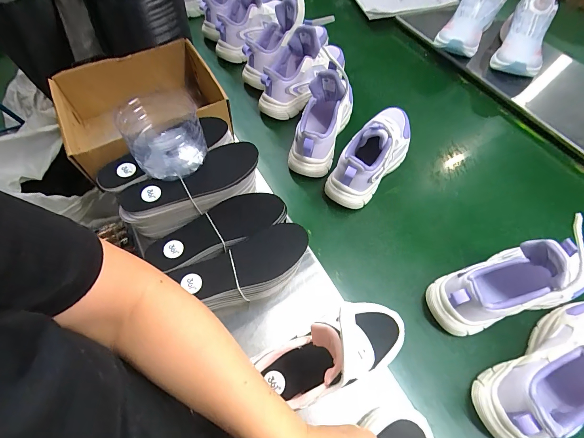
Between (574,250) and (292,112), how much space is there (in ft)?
1.651

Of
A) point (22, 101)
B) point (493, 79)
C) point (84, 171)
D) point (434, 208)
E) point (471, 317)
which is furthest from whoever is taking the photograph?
point (22, 101)

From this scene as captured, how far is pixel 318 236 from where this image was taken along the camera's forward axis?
0.537 m

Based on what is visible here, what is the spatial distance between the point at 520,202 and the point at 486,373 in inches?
16.33

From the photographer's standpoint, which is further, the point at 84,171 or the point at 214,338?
the point at 84,171

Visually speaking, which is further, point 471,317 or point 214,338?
point 471,317

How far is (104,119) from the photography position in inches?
23.45

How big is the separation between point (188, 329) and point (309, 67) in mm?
555

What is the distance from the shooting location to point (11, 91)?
1.428 m

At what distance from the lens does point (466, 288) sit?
1.285ft

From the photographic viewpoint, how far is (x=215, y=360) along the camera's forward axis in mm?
248

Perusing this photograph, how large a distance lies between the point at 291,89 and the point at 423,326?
1.593ft

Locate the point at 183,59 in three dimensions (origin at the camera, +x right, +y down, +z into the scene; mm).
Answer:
(-226, -333, 629)

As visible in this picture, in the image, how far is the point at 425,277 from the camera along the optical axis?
49.9 centimetres

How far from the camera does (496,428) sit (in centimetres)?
37.9

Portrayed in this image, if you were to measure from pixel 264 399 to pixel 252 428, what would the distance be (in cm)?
2.1

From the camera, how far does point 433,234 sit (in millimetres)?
557

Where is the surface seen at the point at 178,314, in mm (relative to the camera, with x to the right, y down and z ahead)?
(-94, 78, 253)

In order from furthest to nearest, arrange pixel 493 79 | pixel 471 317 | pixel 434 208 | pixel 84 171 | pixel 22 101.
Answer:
pixel 22 101
pixel 493 79
pixel 434 208
pixel 84 171
pixel 471 317

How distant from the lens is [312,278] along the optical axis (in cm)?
46.4

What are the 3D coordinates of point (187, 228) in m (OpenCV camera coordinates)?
(-0.155, 0.013, 0.450)

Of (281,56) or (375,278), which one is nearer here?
(375,278)

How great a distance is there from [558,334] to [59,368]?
53.2 cm
